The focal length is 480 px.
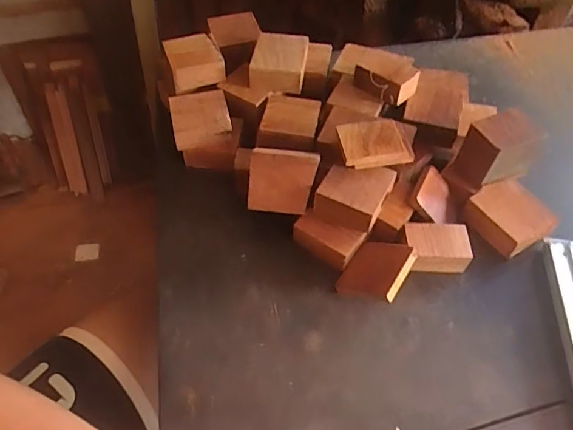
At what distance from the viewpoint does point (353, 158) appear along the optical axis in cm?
44.1

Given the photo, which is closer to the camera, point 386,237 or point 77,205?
point 386,237

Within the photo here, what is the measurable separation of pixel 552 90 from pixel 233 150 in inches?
16.22

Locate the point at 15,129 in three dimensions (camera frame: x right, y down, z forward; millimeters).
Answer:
(-961, -303, 1652)

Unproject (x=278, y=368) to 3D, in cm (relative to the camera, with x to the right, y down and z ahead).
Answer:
(-0.7, 12.6, 39.8)

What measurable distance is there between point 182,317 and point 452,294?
0.787ft

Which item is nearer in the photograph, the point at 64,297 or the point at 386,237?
the point at 386,237

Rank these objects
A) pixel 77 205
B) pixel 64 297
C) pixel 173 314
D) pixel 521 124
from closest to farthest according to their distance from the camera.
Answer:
pixel 173 314 < pixel 521 124 < pixel 64 297 < pixel 77 205

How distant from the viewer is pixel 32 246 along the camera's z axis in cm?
151.2

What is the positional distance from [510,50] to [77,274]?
4.178 feet

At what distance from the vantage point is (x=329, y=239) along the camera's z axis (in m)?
0.443

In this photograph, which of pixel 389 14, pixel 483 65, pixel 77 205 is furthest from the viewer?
pixel 77 205

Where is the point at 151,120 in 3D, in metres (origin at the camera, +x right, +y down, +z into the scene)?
(-0.409, -0.285, 1.438)

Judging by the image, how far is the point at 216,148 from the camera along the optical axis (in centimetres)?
50.1

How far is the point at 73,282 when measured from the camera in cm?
142.0

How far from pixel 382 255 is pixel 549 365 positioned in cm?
15.4

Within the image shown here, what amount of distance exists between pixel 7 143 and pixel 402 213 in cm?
150.3

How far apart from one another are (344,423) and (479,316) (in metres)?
0.151

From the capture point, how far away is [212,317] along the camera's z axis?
1.383ft

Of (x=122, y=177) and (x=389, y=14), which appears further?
(x=122, y=177)

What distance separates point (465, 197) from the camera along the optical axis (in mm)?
480

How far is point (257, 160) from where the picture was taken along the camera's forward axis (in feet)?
1.447

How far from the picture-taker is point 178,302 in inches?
16.87
